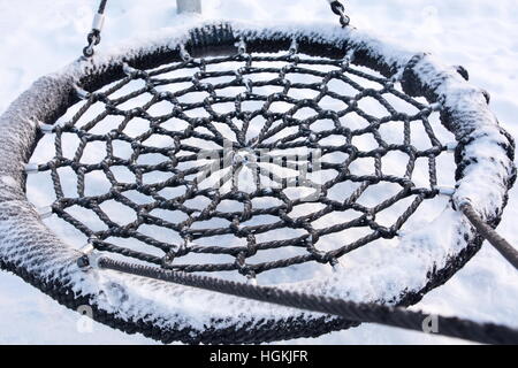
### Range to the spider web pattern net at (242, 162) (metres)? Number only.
1.857

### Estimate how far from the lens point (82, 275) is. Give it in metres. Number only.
1.463

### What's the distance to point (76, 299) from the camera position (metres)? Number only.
1.457

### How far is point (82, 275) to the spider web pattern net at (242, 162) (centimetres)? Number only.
51.0

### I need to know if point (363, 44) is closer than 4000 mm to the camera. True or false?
true

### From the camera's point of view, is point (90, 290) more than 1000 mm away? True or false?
true

